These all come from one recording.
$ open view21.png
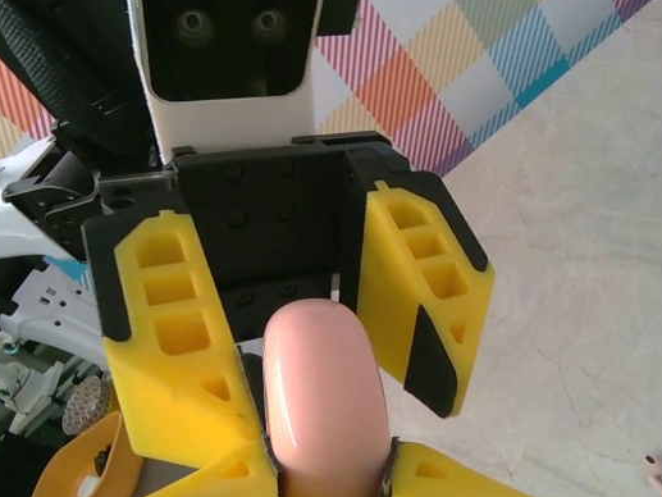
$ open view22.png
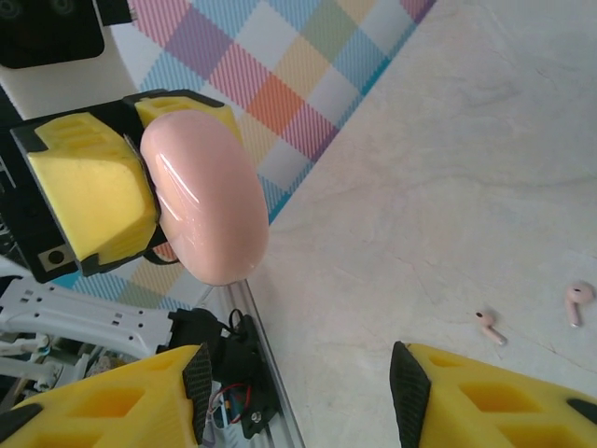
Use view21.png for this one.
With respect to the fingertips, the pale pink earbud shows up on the right side of the frame.
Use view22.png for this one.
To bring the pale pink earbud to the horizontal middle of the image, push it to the left.
